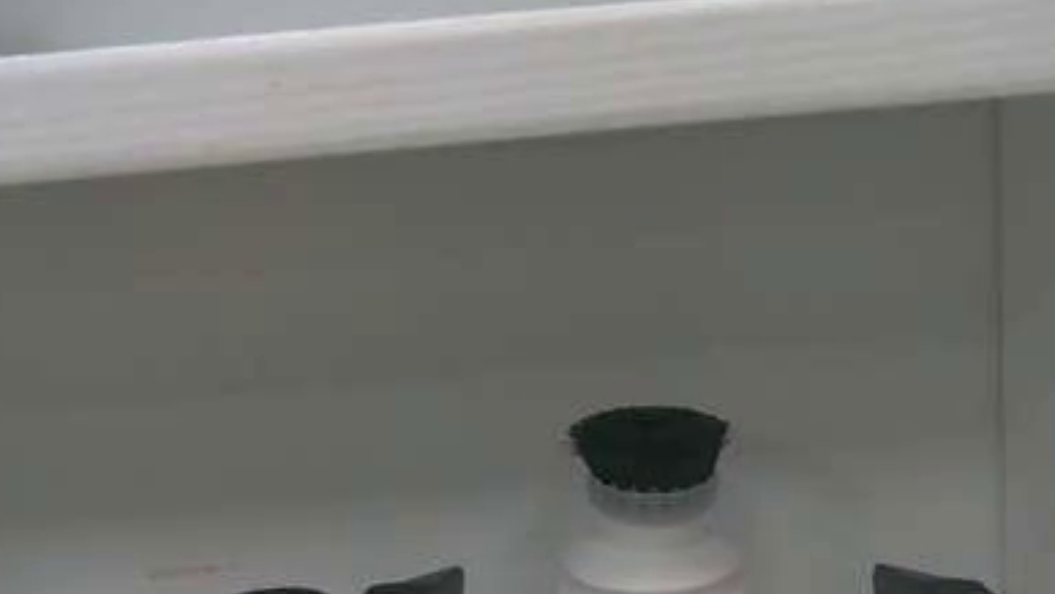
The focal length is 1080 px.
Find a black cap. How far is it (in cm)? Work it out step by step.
Position in the image: (641, 450)
Opposite edges: (579, 449), (721, 449)
Span in pixels = 721 - 579 = 142 px
Physical span ~ 2.9 cm
Distance = focal length * physical span / span in pixels = 1080 * 2.9 / 142 = 22.1 cm
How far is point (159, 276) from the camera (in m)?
0.245
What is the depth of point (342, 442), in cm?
25.5
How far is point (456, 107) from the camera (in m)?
0.156
